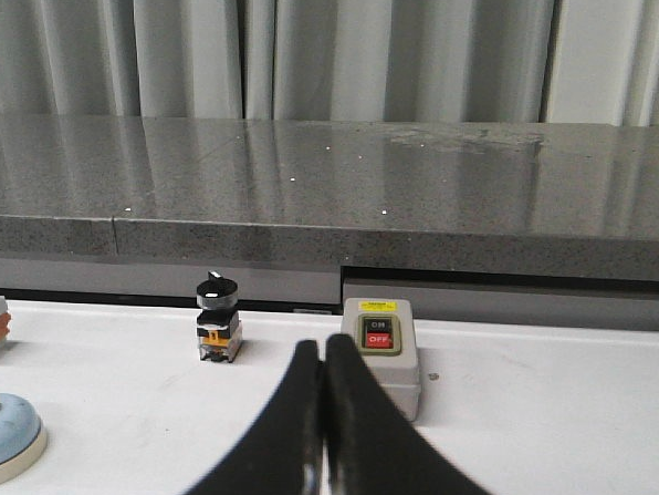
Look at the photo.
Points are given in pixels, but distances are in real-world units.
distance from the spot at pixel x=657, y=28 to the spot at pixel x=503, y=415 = 0.867 metres
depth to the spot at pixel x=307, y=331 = 0.521 metres
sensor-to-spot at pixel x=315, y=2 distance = 1.018 metres
